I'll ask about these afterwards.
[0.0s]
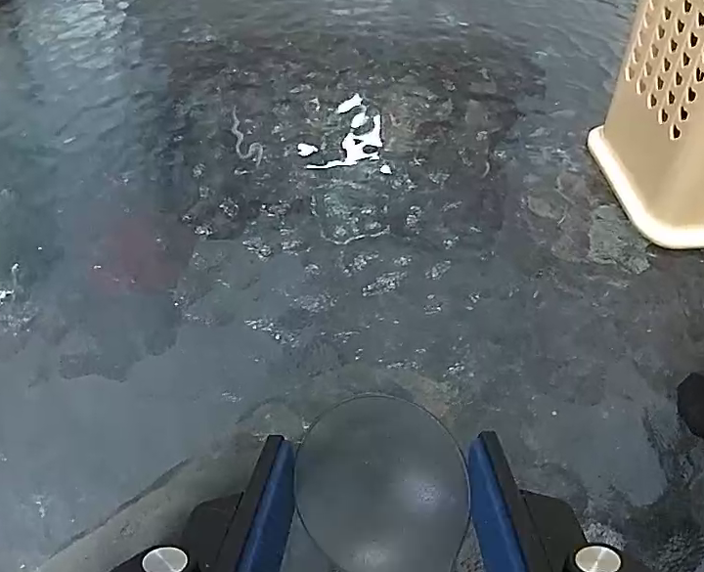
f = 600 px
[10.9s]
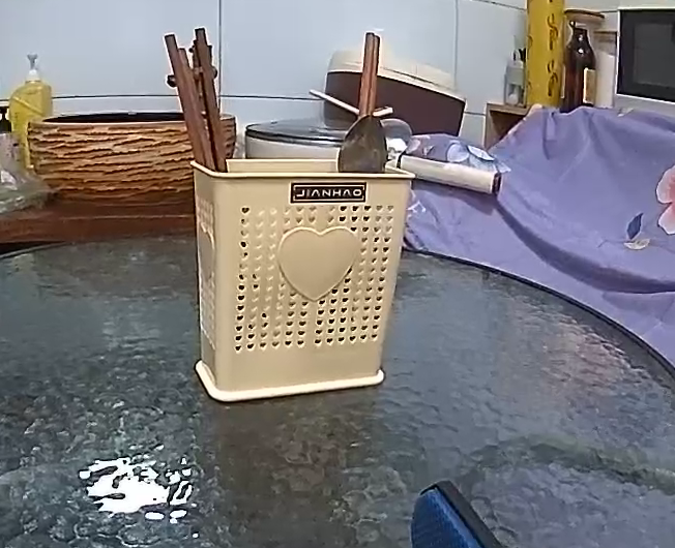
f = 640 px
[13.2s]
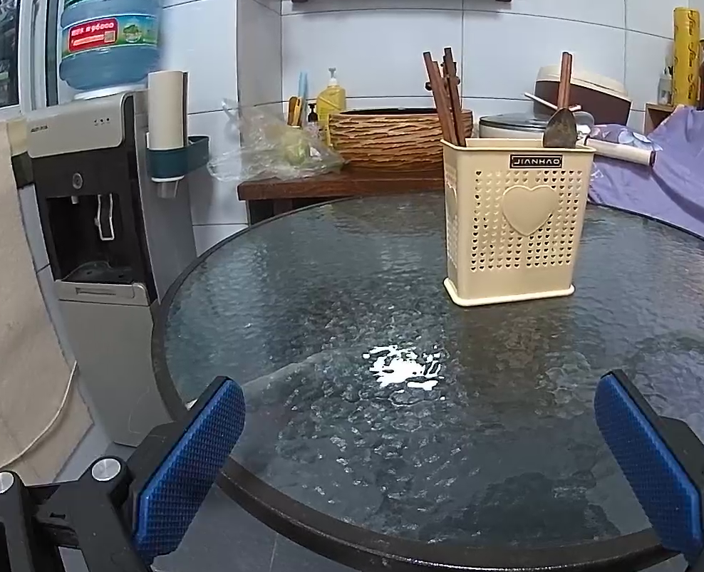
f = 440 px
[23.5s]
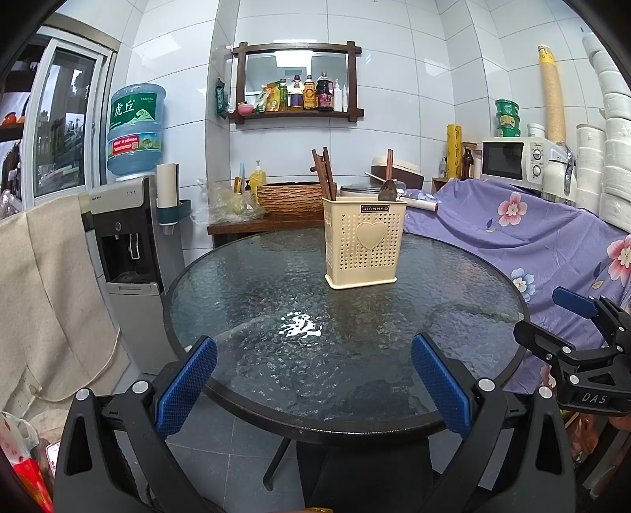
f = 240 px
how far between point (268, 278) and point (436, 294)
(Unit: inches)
13.0 in
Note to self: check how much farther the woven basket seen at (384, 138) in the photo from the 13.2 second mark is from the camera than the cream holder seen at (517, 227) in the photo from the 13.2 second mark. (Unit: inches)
23.3 in
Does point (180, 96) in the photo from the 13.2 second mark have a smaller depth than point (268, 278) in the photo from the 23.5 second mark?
no
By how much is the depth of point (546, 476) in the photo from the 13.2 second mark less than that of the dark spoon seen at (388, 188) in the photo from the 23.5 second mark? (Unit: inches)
7.8 in
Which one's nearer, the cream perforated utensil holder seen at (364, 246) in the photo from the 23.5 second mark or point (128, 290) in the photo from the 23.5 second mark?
the cream perforated utensil holder seen at (364, 246) in the photo from the 23.5 second mark
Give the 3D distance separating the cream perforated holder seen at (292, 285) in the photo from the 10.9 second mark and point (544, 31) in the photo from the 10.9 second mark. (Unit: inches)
50.0 in
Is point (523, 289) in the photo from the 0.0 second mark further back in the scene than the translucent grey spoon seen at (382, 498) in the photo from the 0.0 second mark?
yes
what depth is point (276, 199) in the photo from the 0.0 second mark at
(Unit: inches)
7.5 in
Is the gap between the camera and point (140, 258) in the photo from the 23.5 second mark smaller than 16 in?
no
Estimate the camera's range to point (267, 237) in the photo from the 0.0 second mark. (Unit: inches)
7.1 in
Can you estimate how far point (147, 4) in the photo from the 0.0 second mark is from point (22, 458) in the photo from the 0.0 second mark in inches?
9.8 in
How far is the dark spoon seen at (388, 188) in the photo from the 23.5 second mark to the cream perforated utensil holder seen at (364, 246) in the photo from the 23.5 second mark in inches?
4.8 in
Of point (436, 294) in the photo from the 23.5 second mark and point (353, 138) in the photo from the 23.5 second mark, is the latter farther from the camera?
yes
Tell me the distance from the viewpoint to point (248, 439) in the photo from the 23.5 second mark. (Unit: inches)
30.4 in
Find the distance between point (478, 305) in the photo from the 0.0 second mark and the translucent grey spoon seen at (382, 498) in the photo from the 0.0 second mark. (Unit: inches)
2.6 in
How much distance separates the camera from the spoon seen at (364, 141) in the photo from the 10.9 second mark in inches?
17.9 in
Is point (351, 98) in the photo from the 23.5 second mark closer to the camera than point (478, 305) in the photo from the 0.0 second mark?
no
